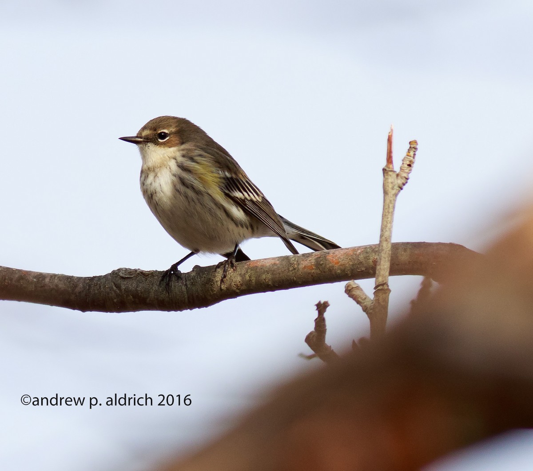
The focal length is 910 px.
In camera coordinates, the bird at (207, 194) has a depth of 42.0 cm.
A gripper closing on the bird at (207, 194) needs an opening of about 6.4 cm.
